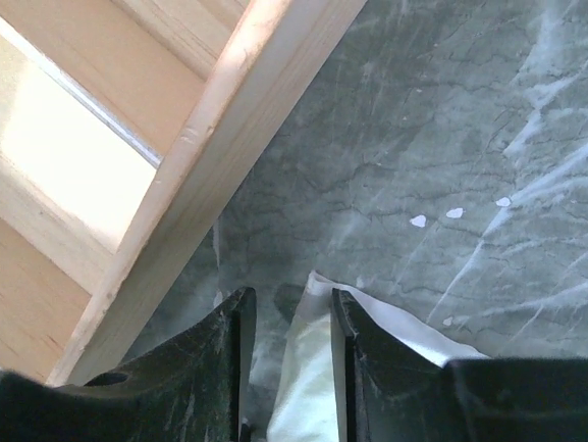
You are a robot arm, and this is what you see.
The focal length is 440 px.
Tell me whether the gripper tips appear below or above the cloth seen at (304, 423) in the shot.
In the shot, the gripper tips are above the cloth seen at (304, 423).
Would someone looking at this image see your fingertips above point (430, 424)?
Yes.
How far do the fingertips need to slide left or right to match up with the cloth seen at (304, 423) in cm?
0.3 cm to the right, approximately.
